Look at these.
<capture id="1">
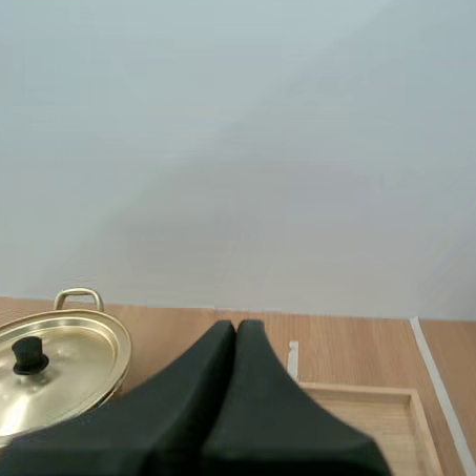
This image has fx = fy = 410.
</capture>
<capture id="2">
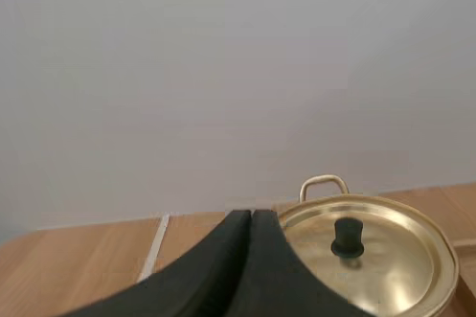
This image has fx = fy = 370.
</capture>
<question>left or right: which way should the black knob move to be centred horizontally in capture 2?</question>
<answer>left</answer>
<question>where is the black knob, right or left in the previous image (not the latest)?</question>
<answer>left</answer>
